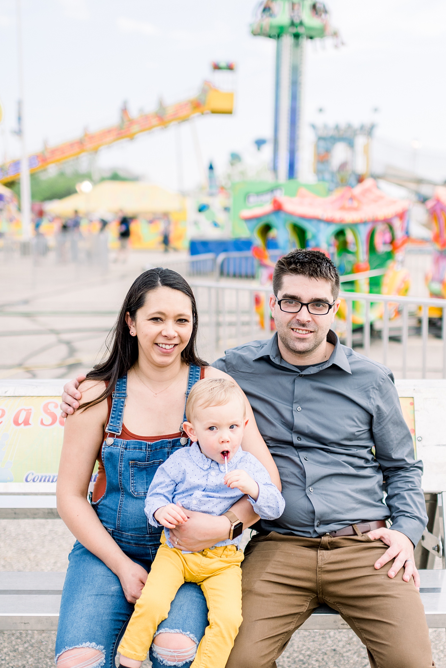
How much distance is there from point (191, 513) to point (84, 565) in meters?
0.42

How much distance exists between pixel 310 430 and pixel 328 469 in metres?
0.15

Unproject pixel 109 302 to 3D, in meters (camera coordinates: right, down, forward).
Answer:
(-2.44, -0.68, 14.44)

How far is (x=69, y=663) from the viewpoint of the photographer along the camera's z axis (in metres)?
1.93

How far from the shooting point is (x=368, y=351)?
5.61m

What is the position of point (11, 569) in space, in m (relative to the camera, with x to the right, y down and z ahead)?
(-1.16, 1.29, 3.68)

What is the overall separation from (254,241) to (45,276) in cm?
1092

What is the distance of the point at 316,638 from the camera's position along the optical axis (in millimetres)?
3008

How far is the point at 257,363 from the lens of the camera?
2.55 m

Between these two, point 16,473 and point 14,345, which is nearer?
point 16,473

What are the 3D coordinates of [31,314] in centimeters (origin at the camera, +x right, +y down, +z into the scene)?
(-362, -37, 1268)

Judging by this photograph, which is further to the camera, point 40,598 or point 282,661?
point 282,661

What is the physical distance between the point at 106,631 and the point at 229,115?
33843 mm

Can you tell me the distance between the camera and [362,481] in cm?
242

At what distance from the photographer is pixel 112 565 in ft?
7.13

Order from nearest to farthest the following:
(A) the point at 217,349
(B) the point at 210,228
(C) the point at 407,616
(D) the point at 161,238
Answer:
(C) the point at 407,616, (A) the point at 217,349, (B) the point at 210,228, (D) the point at 161,238

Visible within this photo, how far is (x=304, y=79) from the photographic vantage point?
74.7 feet

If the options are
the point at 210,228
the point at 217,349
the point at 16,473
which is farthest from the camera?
the point at 210,228

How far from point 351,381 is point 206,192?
2925cm

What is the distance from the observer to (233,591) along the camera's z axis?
2.10m

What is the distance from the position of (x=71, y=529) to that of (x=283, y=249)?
379 inches

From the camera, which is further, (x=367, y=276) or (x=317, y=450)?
(x=367, y=276)

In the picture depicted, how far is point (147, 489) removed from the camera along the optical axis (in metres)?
2.27
